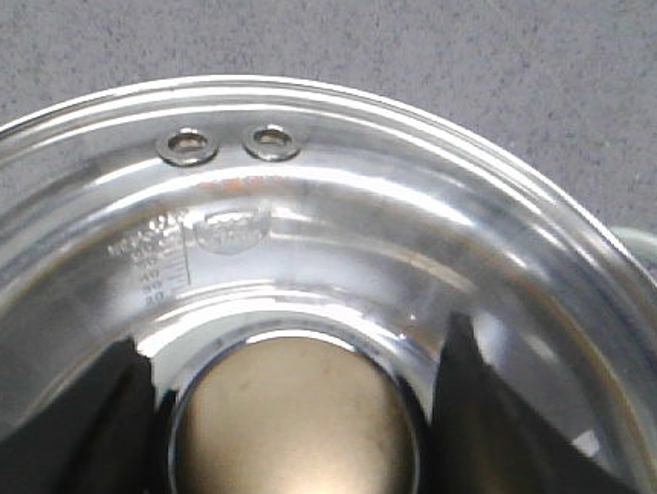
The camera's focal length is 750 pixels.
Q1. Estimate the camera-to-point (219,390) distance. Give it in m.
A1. Around 0.111 m.

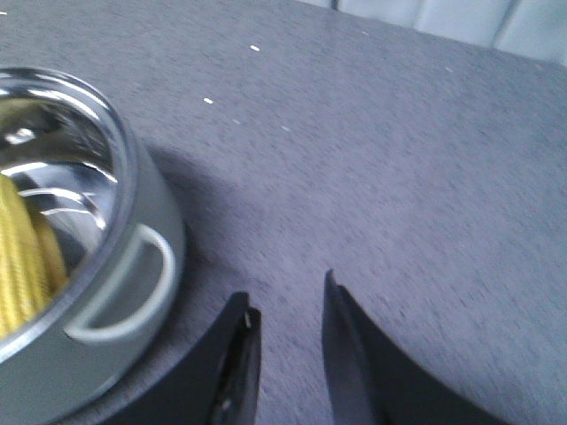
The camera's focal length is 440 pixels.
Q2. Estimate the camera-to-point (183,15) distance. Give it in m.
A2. Around 0.562 m.

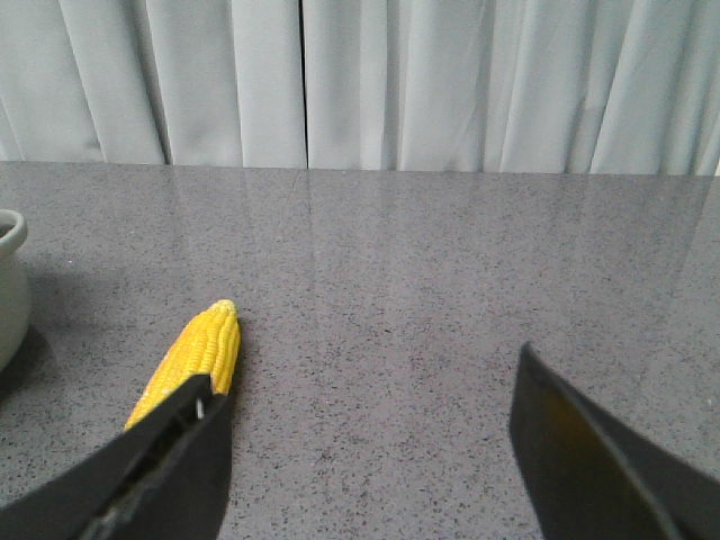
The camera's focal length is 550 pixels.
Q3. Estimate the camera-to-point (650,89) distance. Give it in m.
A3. Around 0.693 m.

